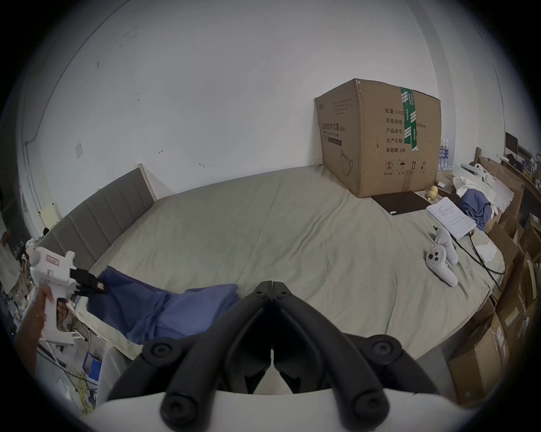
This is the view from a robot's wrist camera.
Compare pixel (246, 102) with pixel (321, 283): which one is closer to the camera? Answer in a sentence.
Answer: The closer one is pixel (321, 283).
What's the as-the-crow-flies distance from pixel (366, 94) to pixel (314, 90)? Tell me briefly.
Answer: Somewhere around 638 mm.
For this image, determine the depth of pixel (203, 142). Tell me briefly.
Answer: About 1060 mm from the camera.
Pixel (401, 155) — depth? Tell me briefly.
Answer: Estimated at 508 mm.
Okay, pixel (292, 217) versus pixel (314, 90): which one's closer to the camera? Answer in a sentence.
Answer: Pixel (292, 217) is nearer the lens.
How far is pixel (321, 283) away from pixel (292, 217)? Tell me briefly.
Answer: Somewhere around 295 mm.
